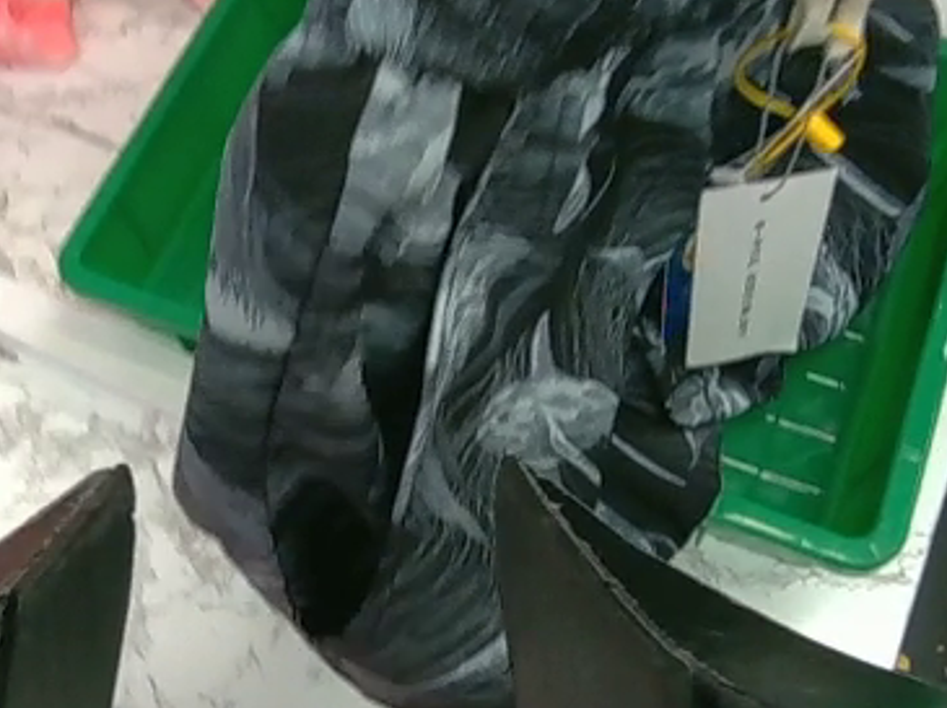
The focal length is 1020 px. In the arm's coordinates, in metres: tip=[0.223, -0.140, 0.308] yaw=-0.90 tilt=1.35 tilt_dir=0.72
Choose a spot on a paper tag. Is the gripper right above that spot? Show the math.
Paper tag: pixel (761, 229)
Going straight down, the gripper lands at: (400, 617)
Offset right in the image ≈ 0.121 m
Offset up in the image ≈ 0.157 m
Image right, in the arm's axes = (cos(yaw), sin(yaw)) = (cos(-0.90), sin(-0.90)) = (0.622, -0.783)
Image up, in the arm's axes = (-sin(yaw), cos(yaw)) = (0.783, 0.622)
Move = offset right * image right + offset up * image up = 0.121 * (0.622, -0.783) + 0.157 * (0.783, 0.622) = (0.198, 0.003) m
Goal = tip + move = (0.223, -0.140) + (0.198, 0.003) = (0.421, -0.137) m
Distance to move = sqrt(0.198^2 + 0.003^2) = 0.198 m
Lined up (within 0.02 m)? 0.198 >= 0.02, so no
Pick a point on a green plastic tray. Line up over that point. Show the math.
Green plastic tray: pixel (823, 465)
Going straight down, the gripper lands at: (400, 617)
Offset right in the image ≈ 0.152 m
Offset up in the image ≈ 0.104 m
Image right, in the arm's axes = (cos(yaw), sin(yaw)) = (cos(-0.90), sin(-0.90)) = (0.622, -0.783)
Image up, in the arm's axes = (-sin(yaw), cos(yaw)) = (0.783, 0.622)
Move = offset right * image right + offset up * image up = 0.152 * (0.622, -0.783) + 0.104 * (0.783, 0.622) = (0.176, -0.054) m
Goal = tip + move = (0.223, -0.140) + (0.176, -0.054) = (0.399, -0.194) m
Distance to move = sqrt(0.176^2 + (-0.054)^2) = 0.184 m
Lined up before the move (within 0.02 m)? 0.184 >= 0.02, so no
